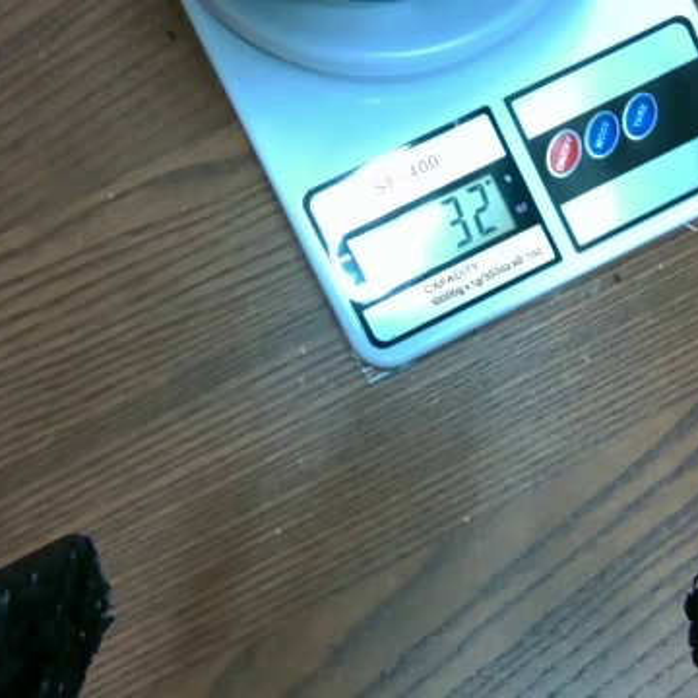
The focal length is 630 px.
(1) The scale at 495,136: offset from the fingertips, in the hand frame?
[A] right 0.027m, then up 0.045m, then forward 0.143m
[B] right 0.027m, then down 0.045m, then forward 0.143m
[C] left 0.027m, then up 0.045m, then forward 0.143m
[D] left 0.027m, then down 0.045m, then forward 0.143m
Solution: [A]
